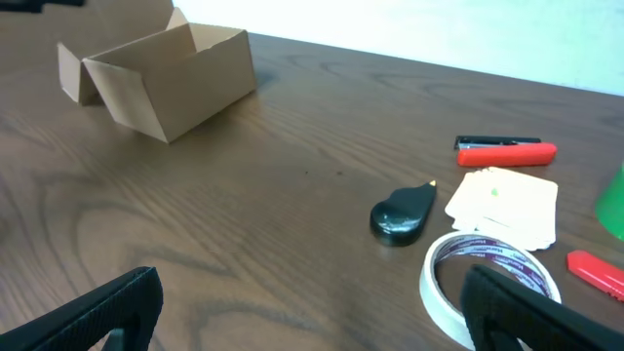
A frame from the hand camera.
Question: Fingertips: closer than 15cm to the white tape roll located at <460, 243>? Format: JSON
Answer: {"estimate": false}

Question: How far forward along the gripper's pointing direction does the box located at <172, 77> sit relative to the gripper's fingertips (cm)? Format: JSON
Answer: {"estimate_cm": 34.4}

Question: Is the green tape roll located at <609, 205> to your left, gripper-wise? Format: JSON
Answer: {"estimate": false}

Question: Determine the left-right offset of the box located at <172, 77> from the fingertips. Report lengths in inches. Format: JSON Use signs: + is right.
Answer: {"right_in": -7.0}

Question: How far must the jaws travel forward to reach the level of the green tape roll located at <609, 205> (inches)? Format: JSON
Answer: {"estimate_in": 7.0}

